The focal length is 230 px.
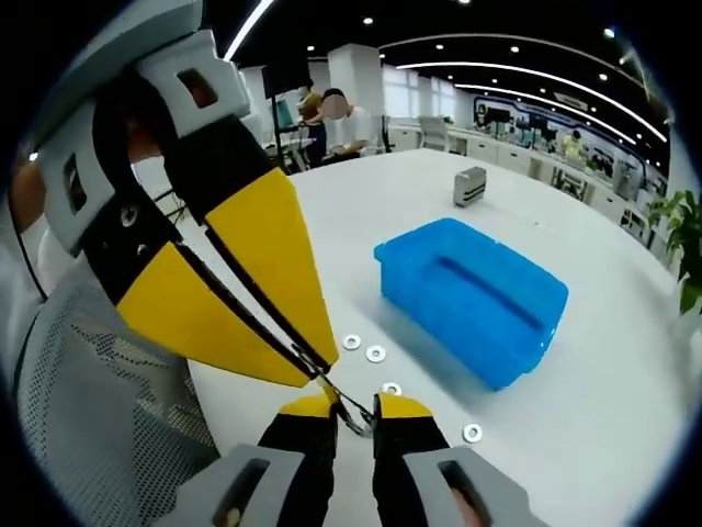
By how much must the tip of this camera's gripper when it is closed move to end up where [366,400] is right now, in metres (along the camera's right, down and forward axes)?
(0.006, 0.028, 0.031)

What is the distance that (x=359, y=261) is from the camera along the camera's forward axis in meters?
0.288

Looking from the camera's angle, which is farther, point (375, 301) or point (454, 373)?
point (375, 301)

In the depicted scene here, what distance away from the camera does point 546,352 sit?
0.161 m

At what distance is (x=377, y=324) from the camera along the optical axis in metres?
0.212

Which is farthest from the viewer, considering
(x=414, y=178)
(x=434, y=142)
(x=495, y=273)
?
(x=434, y=142)

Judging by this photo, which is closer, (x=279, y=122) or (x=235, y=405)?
(x=235, y=405)

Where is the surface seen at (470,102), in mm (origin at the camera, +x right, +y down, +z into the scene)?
(3416, -5212, 4695)

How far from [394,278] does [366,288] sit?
0.176 ft

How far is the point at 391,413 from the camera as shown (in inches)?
3.16

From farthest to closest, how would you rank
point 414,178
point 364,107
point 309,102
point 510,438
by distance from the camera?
point 364,107, point 309,102, point 414,178, point 510,438

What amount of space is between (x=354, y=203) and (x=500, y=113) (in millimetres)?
5112

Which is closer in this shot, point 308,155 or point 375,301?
point 375,301

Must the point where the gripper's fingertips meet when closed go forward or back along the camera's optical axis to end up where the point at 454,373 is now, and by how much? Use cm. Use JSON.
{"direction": "forward", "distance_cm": 4.0}

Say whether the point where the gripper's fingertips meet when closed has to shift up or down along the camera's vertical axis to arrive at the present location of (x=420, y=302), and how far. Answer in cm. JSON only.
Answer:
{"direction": "up", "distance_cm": 4.3}

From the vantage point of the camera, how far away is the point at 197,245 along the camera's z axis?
0.372 metres

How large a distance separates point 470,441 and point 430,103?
6.569 meters

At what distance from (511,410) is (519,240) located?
0.947 feet

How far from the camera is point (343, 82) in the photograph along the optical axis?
2728mm

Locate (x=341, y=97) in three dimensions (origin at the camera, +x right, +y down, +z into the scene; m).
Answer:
(-0.101, -1.494, 1.467)

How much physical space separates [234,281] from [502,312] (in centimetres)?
32.1

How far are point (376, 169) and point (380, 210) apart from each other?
12.75 inches

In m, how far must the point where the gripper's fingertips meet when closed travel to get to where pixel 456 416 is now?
0.083

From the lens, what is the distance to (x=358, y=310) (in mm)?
227

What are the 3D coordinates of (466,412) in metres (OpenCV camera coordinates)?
(0.085, 0.100, 0.139)

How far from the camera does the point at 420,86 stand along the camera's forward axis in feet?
13.218

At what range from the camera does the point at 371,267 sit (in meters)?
0.279
